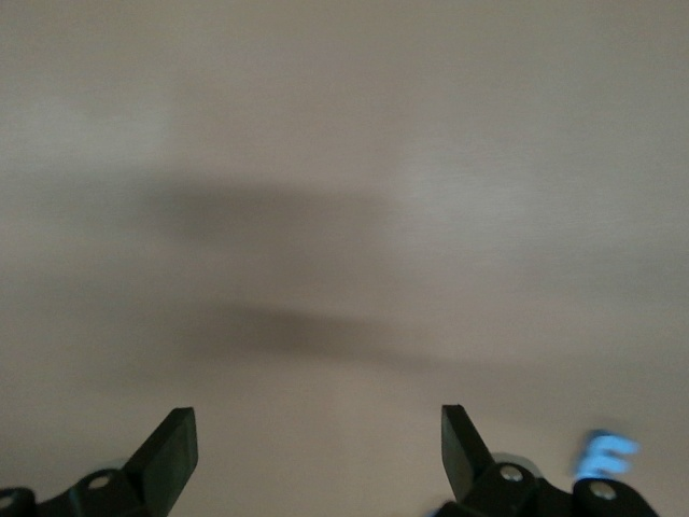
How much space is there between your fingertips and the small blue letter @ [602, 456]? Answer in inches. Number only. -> 8.5
